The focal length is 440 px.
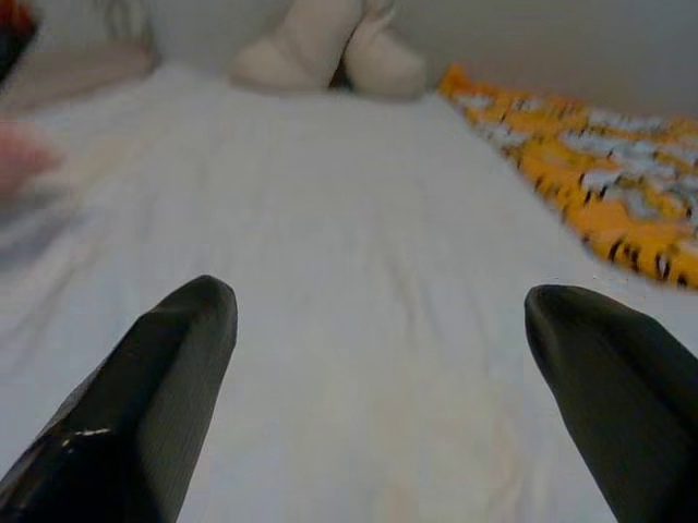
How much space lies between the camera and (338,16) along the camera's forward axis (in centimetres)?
101.9

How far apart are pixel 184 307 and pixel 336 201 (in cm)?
45.8

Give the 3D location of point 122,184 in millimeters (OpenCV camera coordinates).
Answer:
(-262, -86, 510)

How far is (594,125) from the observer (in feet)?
3.271

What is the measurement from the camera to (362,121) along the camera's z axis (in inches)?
33.89

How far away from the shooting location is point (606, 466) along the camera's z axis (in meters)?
0.075

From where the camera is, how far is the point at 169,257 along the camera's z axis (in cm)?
39.1

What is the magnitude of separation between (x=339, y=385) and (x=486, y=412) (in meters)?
0.093

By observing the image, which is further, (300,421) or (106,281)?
(106,281)

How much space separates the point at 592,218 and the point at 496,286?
21.4cm

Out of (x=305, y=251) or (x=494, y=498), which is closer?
(x=494, y=498)

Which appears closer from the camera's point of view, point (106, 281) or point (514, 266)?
point (106, 281)

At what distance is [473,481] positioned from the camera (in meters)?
0.236

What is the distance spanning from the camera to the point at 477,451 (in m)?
0.251

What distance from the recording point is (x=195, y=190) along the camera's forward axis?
520mm

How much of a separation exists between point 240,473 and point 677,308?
15.50 inches

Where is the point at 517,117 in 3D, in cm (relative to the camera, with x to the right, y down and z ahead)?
(37.5, -31.7, 98.7)
